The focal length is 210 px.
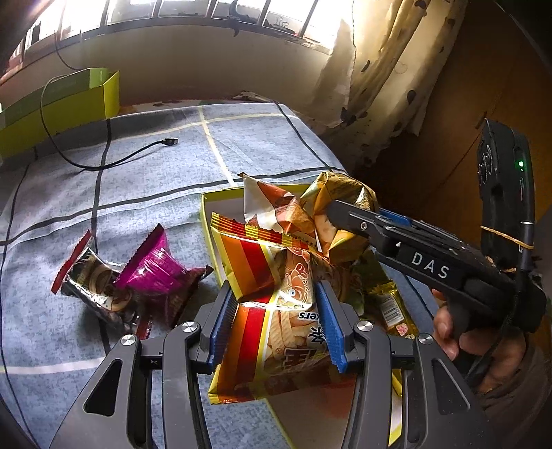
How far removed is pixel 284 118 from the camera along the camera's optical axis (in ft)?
1.23

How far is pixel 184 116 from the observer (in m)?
0.31

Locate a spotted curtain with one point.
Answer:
(386, 86)

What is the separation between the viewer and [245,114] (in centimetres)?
34.7

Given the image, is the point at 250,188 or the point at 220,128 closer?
the point at 250,188

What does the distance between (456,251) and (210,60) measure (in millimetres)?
599

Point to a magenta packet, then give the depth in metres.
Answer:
(159,266), 0.137 metres

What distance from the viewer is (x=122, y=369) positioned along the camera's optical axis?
4.6 centimetres

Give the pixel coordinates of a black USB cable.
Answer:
(165, 141)

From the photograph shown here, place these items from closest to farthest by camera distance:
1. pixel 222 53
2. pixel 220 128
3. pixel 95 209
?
pixel 95 209 < pixel 220 128 < pixel 222 53

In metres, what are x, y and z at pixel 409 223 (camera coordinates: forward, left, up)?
(0.159, -0.118, 0.008)

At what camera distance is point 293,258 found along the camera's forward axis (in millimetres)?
109

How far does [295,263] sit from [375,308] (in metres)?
0.12

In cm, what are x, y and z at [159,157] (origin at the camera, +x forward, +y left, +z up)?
(24.6, 15.6, 10.2)

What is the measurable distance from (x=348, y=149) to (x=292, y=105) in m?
0.33

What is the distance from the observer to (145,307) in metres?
0.14

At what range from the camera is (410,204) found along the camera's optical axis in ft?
2.57

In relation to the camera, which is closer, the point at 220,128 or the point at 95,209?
the point at 95,209

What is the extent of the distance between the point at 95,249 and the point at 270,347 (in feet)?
0.61

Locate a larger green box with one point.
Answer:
(69, 103)

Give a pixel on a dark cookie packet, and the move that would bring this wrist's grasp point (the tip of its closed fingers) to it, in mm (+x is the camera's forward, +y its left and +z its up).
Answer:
(96, 283), offset (-8, 143, -6)

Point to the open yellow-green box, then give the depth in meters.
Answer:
[206,207], 0.189 meters

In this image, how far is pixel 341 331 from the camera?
7.3 cm
